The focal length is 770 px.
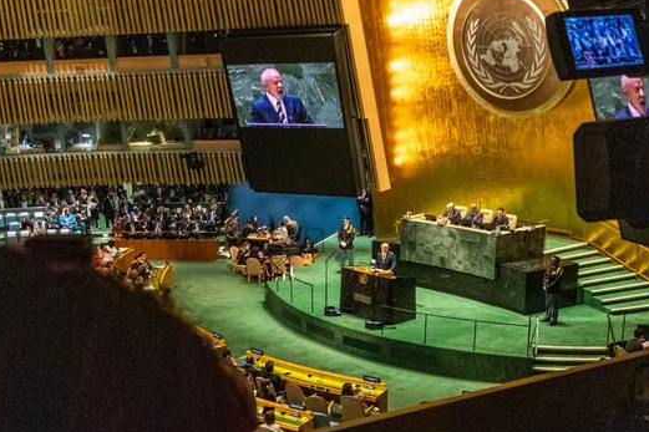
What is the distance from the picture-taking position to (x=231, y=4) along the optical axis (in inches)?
601

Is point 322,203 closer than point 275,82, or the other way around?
point 275,82

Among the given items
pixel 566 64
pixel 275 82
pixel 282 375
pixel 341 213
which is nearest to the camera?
pixel 566 64

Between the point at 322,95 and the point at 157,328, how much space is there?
45.2 feet

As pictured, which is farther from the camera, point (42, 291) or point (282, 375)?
point (282, 375)

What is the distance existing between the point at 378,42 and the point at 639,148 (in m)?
15.4

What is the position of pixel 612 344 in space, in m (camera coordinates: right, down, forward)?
(3.84, 1.72, 10.38)

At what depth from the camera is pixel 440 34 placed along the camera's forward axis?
16.1m

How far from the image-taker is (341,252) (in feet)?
53.2

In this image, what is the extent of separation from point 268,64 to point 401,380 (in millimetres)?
6424

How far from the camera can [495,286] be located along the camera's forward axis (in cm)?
1370

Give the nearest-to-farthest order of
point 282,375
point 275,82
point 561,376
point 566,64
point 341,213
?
1. point 561,376
2. point 566,64
3. point 282,375
4. point 275,82
5. point 341,213

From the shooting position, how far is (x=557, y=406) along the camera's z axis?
2214mm

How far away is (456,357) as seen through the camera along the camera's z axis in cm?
1167

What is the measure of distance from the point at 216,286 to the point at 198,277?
3.35 ft

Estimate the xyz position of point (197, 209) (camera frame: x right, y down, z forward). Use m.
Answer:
(-3.35, -0.16, 20.07)

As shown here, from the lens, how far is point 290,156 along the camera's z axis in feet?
49.2

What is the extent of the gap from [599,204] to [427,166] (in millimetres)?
14670

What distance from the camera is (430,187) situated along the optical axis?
56.2 feet

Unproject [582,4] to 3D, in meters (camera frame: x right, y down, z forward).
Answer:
(1.03, -0.84, 3.10)

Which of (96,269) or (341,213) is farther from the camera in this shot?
(341,213)

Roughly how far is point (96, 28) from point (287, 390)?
9.61 meters

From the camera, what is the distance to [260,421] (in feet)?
1.95
